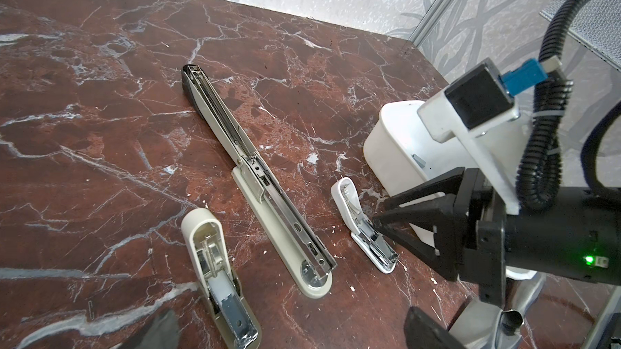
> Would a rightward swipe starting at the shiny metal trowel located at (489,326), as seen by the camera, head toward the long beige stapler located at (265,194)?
No
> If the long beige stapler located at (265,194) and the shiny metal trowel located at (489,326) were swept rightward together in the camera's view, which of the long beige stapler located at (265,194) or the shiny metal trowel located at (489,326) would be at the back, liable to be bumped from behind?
The long beige stapler
